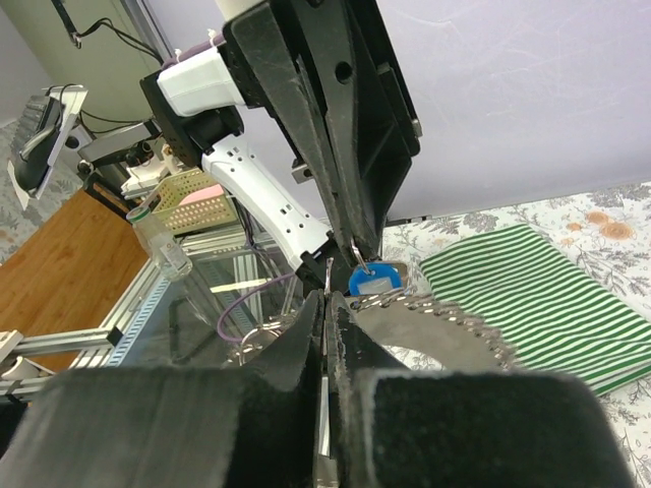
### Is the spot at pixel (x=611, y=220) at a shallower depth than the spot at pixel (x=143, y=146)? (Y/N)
Y

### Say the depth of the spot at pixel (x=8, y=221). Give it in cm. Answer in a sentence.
It's roughly 178.9 cm from the lens.

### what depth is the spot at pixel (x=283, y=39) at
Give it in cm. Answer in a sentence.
Its depth is about 17.5 cm.

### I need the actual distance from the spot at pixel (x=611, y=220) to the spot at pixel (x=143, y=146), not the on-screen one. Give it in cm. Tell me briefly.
Around 132.0 cm, point to point.

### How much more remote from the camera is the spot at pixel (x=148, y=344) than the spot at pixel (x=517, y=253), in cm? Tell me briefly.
13.5 cm.

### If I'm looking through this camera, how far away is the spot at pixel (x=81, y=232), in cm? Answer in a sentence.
I'd say 207.2 cm.

